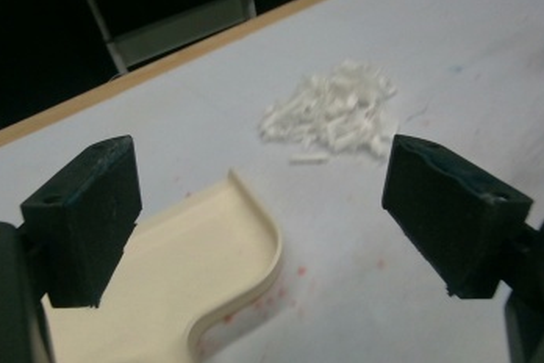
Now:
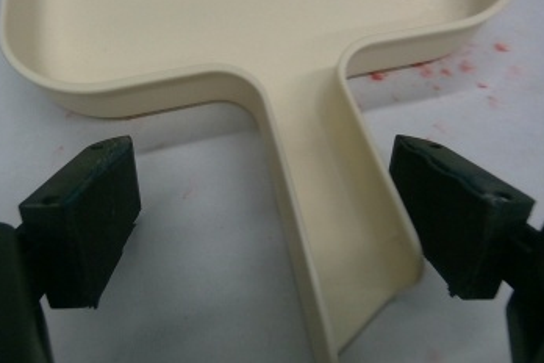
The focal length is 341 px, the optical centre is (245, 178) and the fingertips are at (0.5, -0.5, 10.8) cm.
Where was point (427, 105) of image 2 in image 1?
[261, 330]
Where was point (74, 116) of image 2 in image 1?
out of view
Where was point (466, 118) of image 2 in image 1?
[287, 331]
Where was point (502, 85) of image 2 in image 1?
[305, 299]
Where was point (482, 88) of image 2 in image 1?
[293, 305]
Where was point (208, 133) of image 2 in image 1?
out of view
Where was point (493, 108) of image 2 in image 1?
[301, 319]
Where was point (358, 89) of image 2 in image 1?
[216, 335]
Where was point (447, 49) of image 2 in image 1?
[267, 285]
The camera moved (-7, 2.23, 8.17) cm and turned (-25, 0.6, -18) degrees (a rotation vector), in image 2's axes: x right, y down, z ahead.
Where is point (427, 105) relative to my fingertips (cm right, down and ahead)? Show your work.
Same point in image 1: (261, 330)
Lens distortion: small
Corrected for the turn = (261, 330) rotated by (25, -0.6, 18) degrees = (235, 172)
Disparity in x = 235 - 427 = -192 px
Pixels from centre = 235 - 245 = -10 px
Depth = (focal length * move right - pixels from centre * move ahead) / disparity = (341 * (-7) - (-10) * 8.17) / (-192) = (-2387 - (-81.7)) / (-192) = -2305.3 / (-192) = 12.0 cm
Right of the camera = (x - centre x) * depth / focal length = (427 - 245) * 12.0 / 341 = 6.4 cm
Down from the camera = (y - centre y) * depth / focal length = (105 - 178) * 12.0 / 341 = -2.6 cm
Offset = (right, down, depth) - fingertips = (6.4, -2.6, 12.0) - (0.5, -0.5, 10.8) = (5.9, -2.1, 1.2) cm
Would the fingertips close on that exact spot? no
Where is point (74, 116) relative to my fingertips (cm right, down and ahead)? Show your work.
Same point in image 1: out of view, so can't triangulate
Estimated depth: about 11.8 cm
Right of the camera = (x - centre x) * depth / focal length = (74 - 245) * 11.8 / 341 = -5.9 cm
Down from the camera = (y - centre y) * depth / focal length = (116 - 178) * 11.8 / 341 = -2.1 cm
Offset = (right, down, depth) - fingertips = (-5.9, -2.1, 11.8) - (0.5, -0.5, 10.8) = (-6.4, -1.6, 1.0) cm
Would the fingertips close on that exact spot? no
